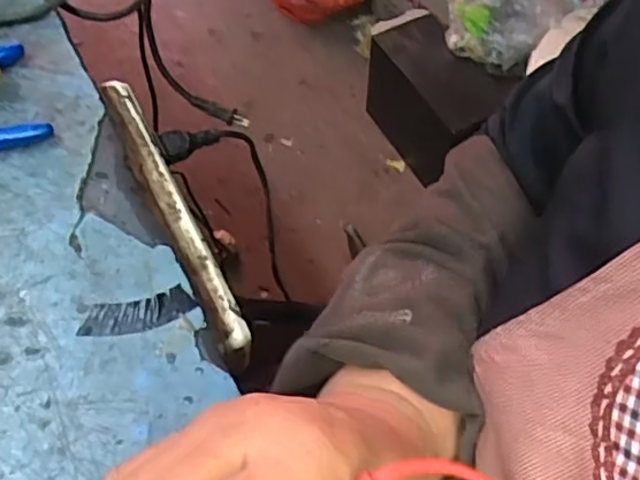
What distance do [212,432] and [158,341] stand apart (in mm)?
115

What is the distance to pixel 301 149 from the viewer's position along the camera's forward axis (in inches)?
55.28

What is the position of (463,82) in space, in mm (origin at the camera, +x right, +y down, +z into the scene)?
(270, -297, 1241)

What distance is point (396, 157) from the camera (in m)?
1.391

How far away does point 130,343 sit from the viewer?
34.2 cm

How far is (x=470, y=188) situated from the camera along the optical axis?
38.5cm

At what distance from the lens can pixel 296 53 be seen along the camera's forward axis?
150.6 centimetres

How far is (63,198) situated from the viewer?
382 mm

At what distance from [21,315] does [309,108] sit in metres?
1.148

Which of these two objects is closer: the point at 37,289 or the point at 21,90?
the point at 37,289

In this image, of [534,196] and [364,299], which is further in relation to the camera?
[534,196]

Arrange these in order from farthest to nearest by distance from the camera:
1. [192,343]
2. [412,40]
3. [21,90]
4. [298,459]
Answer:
[412,40] > [21,90] > [192,343] > [298,459]

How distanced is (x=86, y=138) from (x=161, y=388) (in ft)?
0.527

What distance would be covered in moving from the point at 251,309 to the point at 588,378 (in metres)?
0.448

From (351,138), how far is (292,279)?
0.338 metres

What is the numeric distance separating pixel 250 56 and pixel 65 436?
1.307m

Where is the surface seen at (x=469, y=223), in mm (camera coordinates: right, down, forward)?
(82, -9, 365)

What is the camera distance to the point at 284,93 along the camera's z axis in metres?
1.471

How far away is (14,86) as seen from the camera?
0.423 meters

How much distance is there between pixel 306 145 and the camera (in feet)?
4.621

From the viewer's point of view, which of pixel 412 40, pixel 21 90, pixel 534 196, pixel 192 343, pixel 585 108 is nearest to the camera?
pixel 585 108

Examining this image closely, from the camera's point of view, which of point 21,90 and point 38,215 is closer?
point 38,215

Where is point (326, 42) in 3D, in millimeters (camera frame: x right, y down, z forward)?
(15, -460, 1537)
